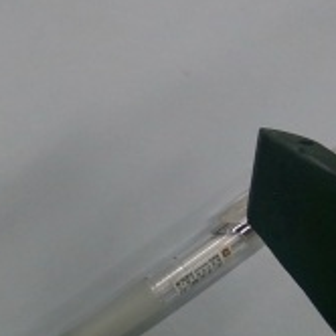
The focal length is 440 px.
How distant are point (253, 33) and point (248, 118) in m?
0.047

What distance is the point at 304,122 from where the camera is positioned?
0.652 feet

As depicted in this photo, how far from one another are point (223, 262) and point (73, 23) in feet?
0.444

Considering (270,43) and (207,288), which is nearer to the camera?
(207,288)

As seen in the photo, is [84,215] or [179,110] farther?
[179,110]

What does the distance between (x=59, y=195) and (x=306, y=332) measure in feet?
0.340

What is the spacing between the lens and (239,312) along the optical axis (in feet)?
0.543

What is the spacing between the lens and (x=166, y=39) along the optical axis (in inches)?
8.40

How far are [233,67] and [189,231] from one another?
81mm

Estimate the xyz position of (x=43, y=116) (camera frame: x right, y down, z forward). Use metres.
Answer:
(-0.056, -0.023, 0.193)

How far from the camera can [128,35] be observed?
21.4 centimetres

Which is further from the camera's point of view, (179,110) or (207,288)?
(179,110)

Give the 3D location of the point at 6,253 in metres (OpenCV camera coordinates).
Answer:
(-0.064, 0.034, 0.167)

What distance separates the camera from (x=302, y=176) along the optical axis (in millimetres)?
94

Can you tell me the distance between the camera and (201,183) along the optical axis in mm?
185

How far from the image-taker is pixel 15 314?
0.158 m

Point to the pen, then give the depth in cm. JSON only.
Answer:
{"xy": [164, 284], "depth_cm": 15.8}

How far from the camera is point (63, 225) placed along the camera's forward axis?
0.569 ft
